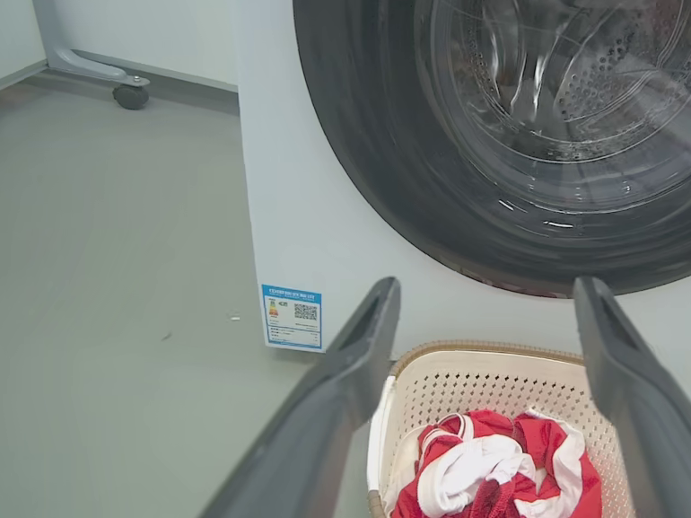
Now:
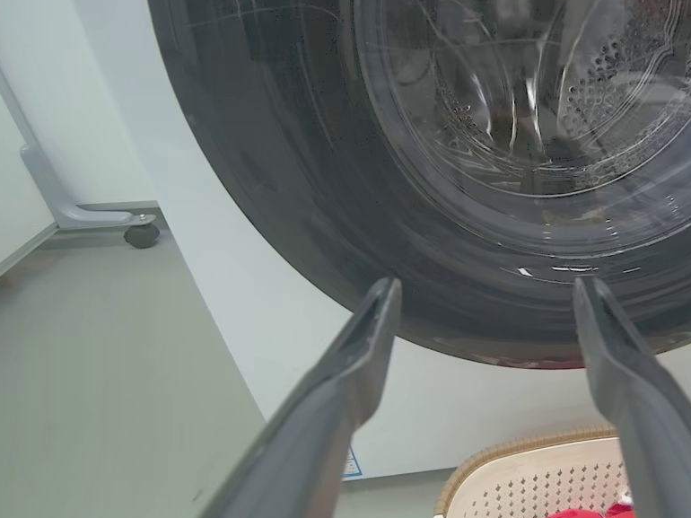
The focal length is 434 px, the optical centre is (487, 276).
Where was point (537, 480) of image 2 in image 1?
[468, 378]
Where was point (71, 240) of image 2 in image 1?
[56, 81]
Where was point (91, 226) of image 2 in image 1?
[82, 74]
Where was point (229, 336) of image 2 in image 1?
[250, 199]
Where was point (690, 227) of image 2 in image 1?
[634, 209]
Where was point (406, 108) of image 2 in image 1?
[451, 55]
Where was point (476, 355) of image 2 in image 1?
[450, 264]
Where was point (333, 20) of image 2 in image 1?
out of view
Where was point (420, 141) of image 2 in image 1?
[454, 84]
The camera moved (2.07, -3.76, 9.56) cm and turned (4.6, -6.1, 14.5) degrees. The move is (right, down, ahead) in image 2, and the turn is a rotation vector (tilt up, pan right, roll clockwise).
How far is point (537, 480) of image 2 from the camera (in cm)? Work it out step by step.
In image 1: (468, 378)
Lens distortion: small
Corrected for the turn = (468, 378) rotated by (-4.6, 6.1, -14.5) degrees = (545, 411)
Parallax in y = 411 - 480 = -69 px
Pixels from centre = 411 - 276 = 135 px
Depth = (focal length × move down - pixels from centre × move ahead) / parallax = (434 × (-3.76) - 135 × 9.56) / (-69) = (-1631.84 - 1290.6) / (-69) = -2922.44 / (-69) = 42.4 cm
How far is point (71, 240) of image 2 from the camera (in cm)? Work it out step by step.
In image 1: (56, 81)
Lens distortion: too large to triangulate
Depth by eye ≈ 105.0 cm
